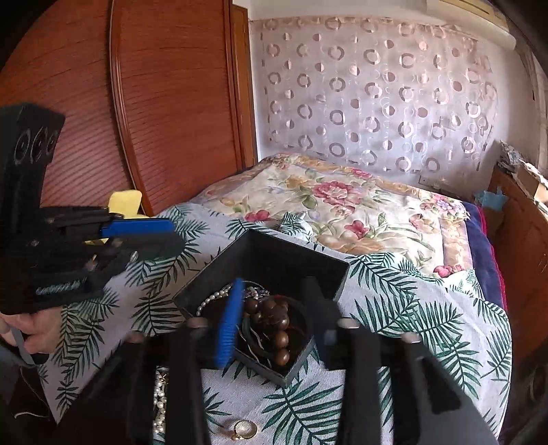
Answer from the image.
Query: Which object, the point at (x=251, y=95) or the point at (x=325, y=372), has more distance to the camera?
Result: the point at (x=251, y=95)
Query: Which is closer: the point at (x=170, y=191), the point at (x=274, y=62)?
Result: the point at (x=170, y=191)
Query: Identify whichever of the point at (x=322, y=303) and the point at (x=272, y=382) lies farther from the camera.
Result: the point at (x=272, y=382)
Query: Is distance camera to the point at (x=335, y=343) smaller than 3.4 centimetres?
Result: no
